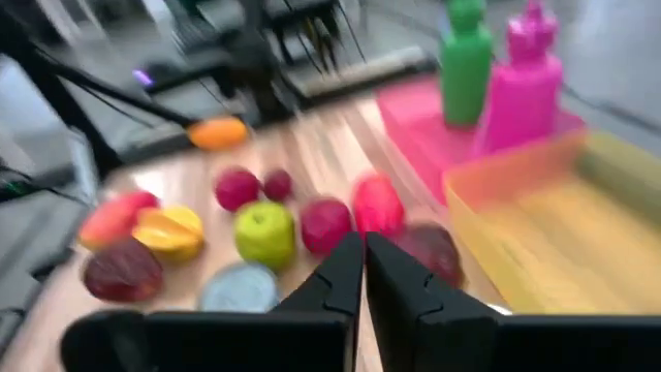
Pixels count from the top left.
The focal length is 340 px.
If the dark red fruit at 122,272 were nudged away from the picture's centre line, which way would it travel, left or right? -> left
If the apple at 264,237 were stacked directly on top of the dark red fruit at 122,272, which way would the apple have to shift sideways in the image: right or left? -> left
